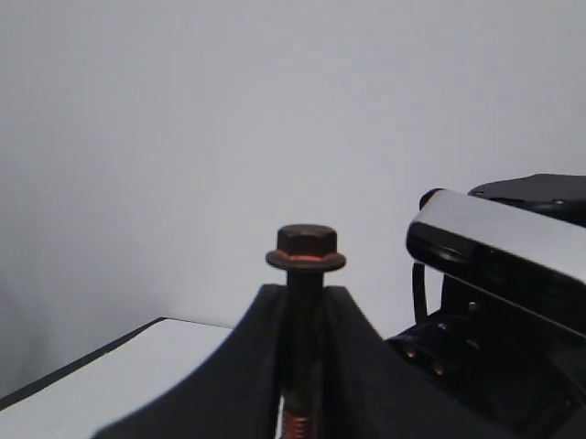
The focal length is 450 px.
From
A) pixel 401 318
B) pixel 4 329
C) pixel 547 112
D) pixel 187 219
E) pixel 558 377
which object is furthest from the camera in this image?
pixel 4 329

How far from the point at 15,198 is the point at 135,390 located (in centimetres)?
56.0

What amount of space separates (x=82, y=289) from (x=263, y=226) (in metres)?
0.447

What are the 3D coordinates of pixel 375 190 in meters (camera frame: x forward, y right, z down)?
(0.683, 0.124, -0.014)

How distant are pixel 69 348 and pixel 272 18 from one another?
32.15 inches

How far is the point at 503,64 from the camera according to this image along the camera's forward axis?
585mm

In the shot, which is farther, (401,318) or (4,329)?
(4,329)

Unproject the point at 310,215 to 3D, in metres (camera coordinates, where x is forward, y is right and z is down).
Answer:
(0.731, 0.028, 0.025)

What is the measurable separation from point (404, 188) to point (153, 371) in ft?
1.501

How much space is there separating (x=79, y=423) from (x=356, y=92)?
558 millimetres

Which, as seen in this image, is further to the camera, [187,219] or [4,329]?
[4,329]

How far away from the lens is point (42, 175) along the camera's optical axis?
2.992 ft

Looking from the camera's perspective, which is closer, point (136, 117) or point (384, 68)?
point (384, 68)

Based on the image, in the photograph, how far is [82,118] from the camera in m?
0.844

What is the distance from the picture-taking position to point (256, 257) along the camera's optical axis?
79.1 centimetres

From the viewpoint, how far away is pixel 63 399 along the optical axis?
59.8cm

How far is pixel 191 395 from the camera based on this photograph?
2.71 inches

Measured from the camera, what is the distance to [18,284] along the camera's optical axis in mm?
1006

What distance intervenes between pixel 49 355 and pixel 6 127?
0.504 m

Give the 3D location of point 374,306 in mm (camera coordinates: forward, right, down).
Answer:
(732, 131, 173)

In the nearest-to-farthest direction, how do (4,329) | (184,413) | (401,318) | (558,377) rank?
(184,413) < (558,377) < (401,318) < (4,329)

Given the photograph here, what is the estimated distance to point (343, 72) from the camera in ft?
2.150

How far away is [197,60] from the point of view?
0.732 meters
